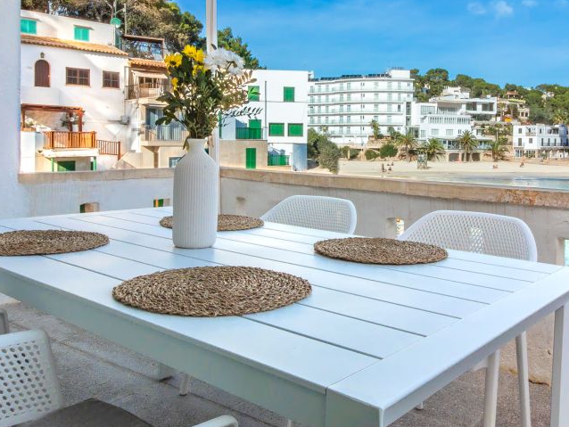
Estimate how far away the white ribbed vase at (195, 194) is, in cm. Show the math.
Endpoints: (195, 138), (195, 249)
Physical span ≈ 34.6 cm
Apparent span = 249 - 138 = 111 px
Focal length ≈ 550 px
Depth = focal length × physical span / apparent span = 550 × 34.6 / 111 = 171.4 cm
